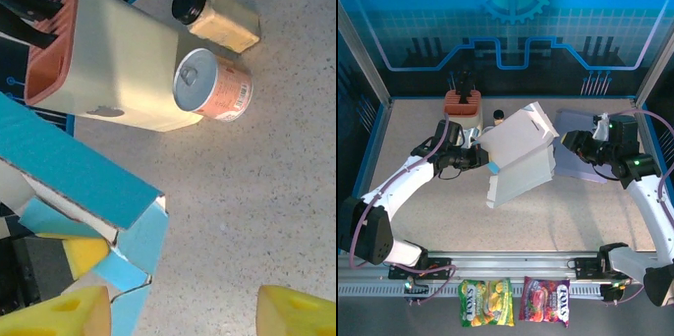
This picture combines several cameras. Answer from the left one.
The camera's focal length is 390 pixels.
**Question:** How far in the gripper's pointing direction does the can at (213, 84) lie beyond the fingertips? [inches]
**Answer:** ~13.7 in

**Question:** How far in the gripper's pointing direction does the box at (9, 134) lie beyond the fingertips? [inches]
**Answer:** ~1.7 in

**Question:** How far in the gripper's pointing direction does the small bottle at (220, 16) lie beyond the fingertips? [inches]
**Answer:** ~14.7 in

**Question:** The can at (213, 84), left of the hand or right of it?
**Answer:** right

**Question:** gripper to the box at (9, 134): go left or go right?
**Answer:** left

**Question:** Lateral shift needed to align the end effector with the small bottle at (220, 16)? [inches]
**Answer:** 1.7 in right

